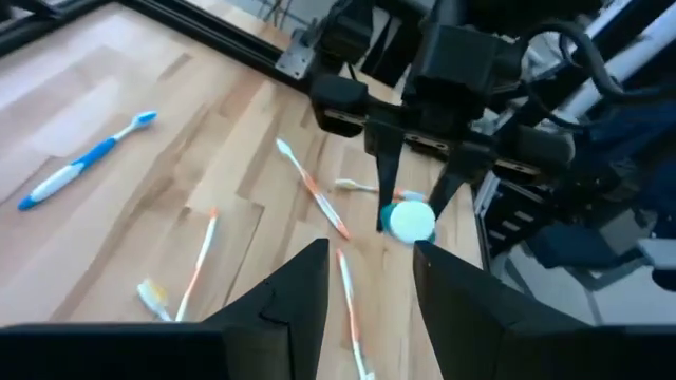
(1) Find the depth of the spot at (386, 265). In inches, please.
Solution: 18.8
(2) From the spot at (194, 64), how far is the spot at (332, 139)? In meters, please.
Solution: 0.253
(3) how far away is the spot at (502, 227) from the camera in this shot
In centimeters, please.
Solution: 79.3
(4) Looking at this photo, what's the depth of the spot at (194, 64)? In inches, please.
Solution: 21.7
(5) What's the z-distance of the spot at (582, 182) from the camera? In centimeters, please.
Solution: 70.9
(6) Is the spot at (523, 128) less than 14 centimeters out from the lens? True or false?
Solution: False
